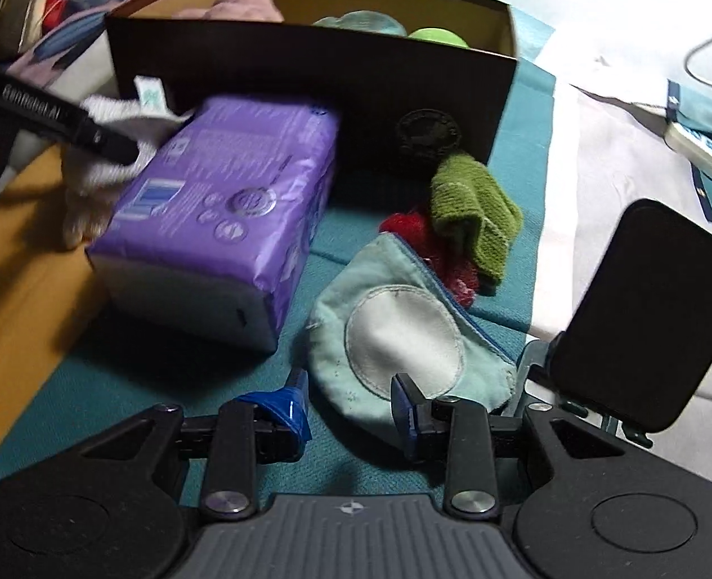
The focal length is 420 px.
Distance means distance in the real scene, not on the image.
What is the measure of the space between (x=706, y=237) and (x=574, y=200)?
0.671 ft

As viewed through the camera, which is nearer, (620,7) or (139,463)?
(139,463)

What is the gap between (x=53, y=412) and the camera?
17.1 cm

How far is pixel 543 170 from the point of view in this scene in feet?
1.09

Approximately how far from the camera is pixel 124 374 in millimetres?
191

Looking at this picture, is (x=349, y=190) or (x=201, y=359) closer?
(x=201, y=359)

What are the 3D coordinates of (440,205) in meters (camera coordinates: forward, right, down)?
(0.223, 0.046, -0.046)

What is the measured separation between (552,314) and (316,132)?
17.9 centimetres

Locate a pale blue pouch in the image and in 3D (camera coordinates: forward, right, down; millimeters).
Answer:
(399,330), at (205, 21, 20)

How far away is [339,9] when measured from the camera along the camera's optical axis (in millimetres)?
385

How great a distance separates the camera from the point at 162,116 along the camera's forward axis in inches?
9.00

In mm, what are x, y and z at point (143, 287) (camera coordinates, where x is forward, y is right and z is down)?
(182, -101, 0)

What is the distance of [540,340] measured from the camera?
8.79 inches

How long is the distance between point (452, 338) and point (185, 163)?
0.17 meters

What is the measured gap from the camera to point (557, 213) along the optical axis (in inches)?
11.68

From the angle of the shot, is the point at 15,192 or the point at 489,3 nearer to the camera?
the point at 15,192

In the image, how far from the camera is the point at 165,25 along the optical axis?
228 mm

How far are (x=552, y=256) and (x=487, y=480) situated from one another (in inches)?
9.64

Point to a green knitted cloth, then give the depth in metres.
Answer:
(478,212), 0.216 metres

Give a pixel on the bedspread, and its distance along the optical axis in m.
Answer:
[607,150], 0.368 m
